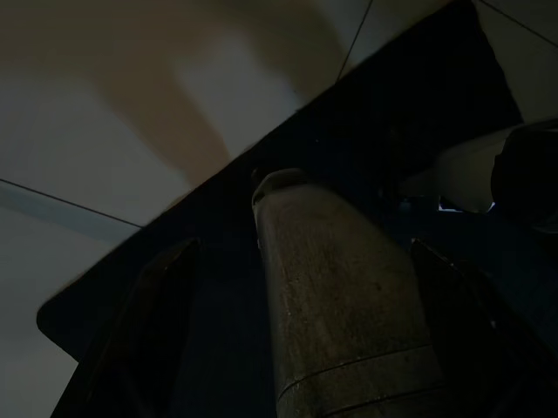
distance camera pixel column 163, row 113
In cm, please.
54.7 cm or so.
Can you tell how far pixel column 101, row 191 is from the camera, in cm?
It's roughly 56.2 cm from the lens.
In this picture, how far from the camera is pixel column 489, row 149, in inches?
13.9 in or so.
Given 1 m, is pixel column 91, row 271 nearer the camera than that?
yes
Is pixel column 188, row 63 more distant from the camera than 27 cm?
yes
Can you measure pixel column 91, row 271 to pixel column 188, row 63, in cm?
Around 38.3 cm, point to point.
